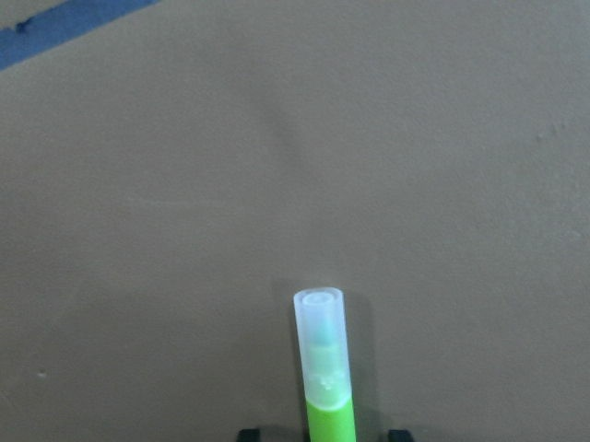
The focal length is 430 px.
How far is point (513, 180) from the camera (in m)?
0.138
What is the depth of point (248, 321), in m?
0.146
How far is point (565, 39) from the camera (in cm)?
12.9
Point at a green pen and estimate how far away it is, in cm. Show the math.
Location: (318, 306)
Opposite edges: (303, 367), (348, 363)
Size in the image = √((348 - 303)² + (367 - 363)²) = 45 px
Physical size ≈ 1.5 cm
Depth = focal length × physical size / size in the image = 430 × 1.5 / 45 = 14.3 cm
